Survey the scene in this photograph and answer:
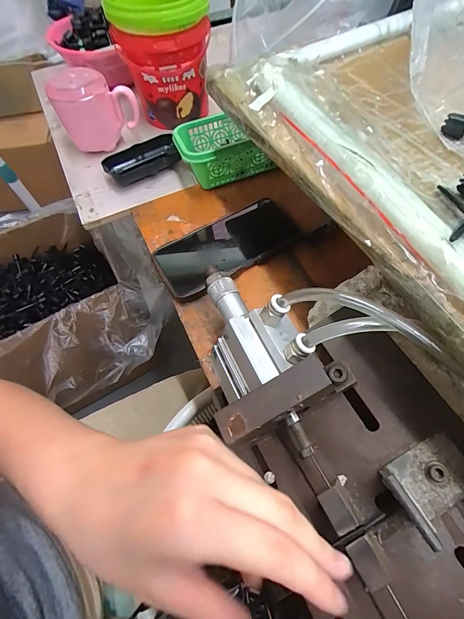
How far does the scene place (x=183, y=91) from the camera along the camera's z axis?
454 mm

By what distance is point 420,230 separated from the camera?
171 mm

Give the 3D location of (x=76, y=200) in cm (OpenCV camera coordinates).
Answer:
(-21.5, -15.2, 43.7)

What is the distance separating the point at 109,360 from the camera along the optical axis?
0.720 metres

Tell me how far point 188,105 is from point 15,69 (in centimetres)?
68.9

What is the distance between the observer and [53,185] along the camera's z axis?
1397mm

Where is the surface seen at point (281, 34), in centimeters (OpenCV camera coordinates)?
(5.7, -31.7, 34.6)

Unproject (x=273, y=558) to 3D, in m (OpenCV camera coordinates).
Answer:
(0.018, 0.103, 0.133)

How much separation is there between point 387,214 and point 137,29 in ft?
1.336

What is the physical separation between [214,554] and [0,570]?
263 millimetres

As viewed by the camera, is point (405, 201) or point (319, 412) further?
point (319, 412)

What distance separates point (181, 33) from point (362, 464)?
51.8 cm

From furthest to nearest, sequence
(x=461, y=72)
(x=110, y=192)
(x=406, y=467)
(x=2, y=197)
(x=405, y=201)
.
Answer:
1. (x=2, y=197)
2. (x=110, y=192)
3. (x=461, y=72)
4. (x=406, y=467)
5. (x=405, y=201)

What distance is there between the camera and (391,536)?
19.7cm

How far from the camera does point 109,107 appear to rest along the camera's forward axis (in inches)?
16.97

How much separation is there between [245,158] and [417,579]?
0.422 metres

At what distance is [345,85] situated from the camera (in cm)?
28.0

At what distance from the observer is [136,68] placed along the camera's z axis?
0.431 meters

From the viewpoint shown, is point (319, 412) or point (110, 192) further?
point (110, 192)

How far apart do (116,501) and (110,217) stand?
359 millimetres

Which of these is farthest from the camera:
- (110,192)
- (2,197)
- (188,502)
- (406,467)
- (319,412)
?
(2,197)

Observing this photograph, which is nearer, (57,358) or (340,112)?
(340,112)

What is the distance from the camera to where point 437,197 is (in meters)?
0.204
